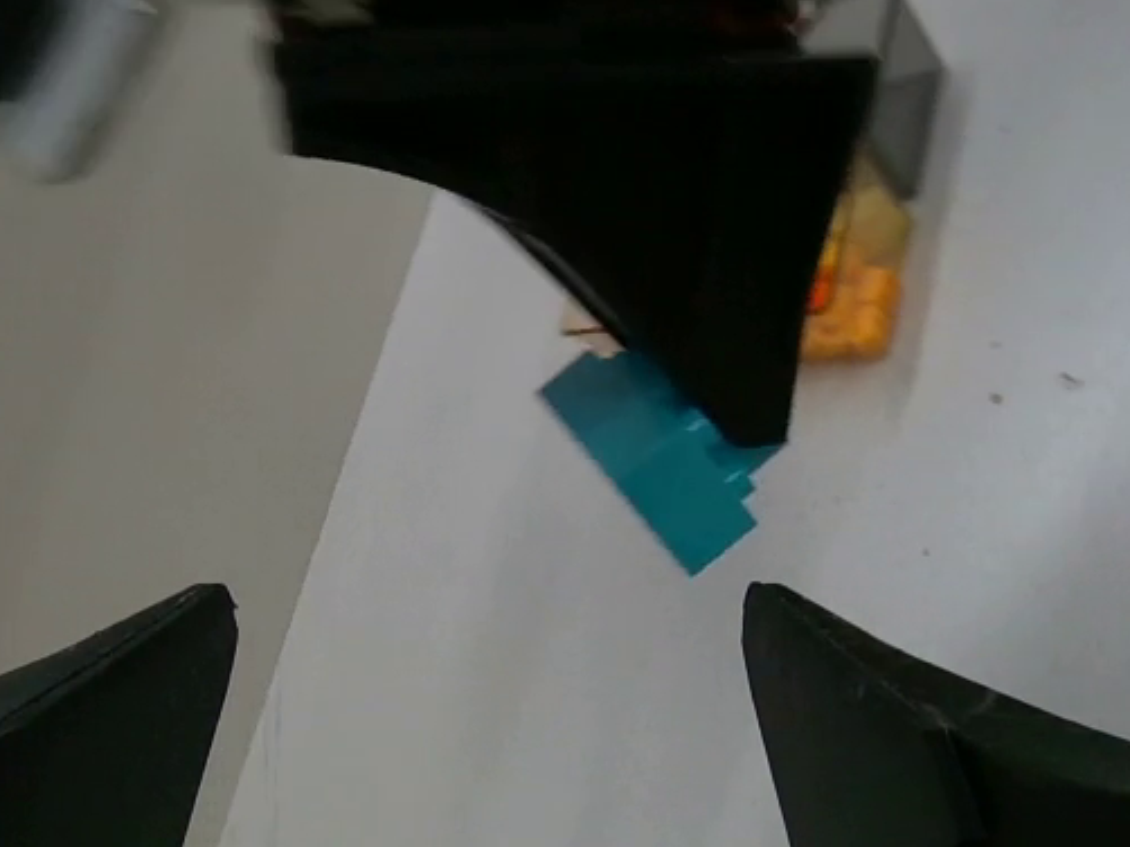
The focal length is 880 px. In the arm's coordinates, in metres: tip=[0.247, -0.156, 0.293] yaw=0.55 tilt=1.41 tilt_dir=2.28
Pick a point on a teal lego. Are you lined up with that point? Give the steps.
Teal lego: at (685, 478)
Going straight down, the gripper lands at: (1020, 783)
Error right in the image ≈ 0.017 m, ignoring height (the point only appears left of the landing spot because of the viewpoint)
Error up in the image ≈ 0.033 m
Image right, in the arm's axes = (cos(yaw), sin(yaw)) = (cos(0.55), sin(0.55)) = (0.853, 0.523)
Image up, in the arm's axes = (-sin(yaw), cos(yaw)) = (-0.523, 0.853)
Move = error right × image right + error up × image up = 0.017 × (0.853, 0.523) + 0.033 × (-0.523, 0.853) = (-0.003, 0.037) m
New position = tip + move = (0.247, -0.156) + (-0.003, 0.037) = (0.244, -0.119) m
Distance to move = √((-0.003)² + 0.037²) = 0.037 m
Lined up (within 0.02 m)? 0.037 ≥ 0.02, so no
